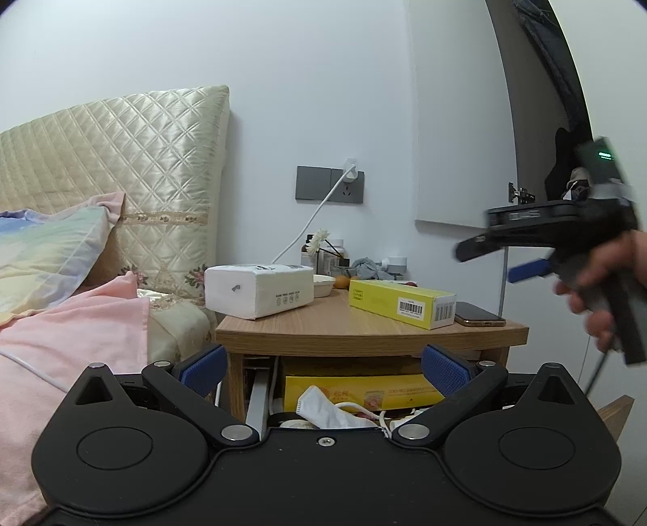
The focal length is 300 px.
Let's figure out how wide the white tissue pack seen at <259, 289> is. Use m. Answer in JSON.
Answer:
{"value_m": 0.061}
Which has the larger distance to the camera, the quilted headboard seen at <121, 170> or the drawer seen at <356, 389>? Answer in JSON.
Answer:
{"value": "quilted headboard"}
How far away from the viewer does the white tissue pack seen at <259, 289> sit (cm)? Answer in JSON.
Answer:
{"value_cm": 33.1}
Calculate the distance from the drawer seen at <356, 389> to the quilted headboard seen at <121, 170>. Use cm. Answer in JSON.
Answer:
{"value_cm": 64.3}
